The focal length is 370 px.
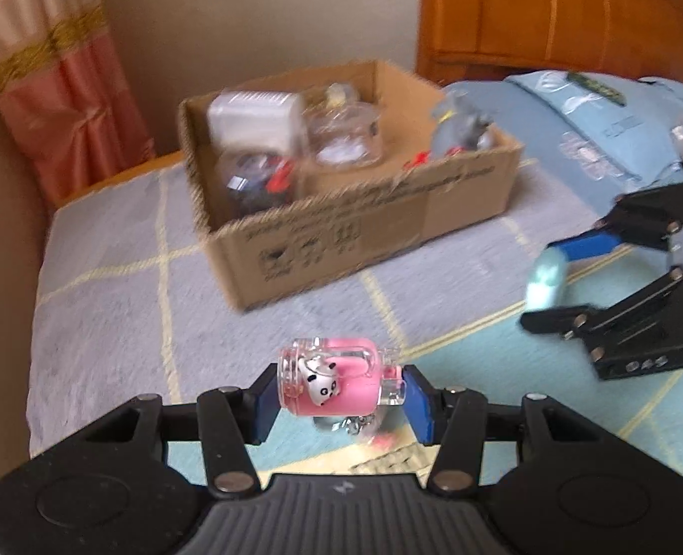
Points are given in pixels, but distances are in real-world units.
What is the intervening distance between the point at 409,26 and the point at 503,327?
3.013 feet

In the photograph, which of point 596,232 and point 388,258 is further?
point 388,258

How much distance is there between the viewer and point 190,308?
0.862 ft

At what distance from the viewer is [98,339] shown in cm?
24.0

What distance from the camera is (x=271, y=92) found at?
0.385m

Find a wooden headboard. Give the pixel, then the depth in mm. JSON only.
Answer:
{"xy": [563, 14], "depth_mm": 680}

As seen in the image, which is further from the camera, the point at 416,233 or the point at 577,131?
the point at 577,131

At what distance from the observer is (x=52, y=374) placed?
0.707ft

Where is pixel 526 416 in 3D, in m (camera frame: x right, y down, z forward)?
(0.047, 0.035, 0.081)

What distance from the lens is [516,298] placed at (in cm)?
26.4

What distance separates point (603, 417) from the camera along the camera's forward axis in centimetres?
19.6

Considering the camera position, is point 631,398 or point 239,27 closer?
point 631,398

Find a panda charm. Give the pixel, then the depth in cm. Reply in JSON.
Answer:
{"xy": [333, 383], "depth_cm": 13.5}

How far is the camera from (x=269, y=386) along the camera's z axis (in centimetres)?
12.3

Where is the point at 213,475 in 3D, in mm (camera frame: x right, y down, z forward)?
(-25, 38, 61)

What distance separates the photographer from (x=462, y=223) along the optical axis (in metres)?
0.299

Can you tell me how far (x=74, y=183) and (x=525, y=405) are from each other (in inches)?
27.85

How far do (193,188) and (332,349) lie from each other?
0.158 meters

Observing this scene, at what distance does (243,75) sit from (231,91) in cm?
55.1
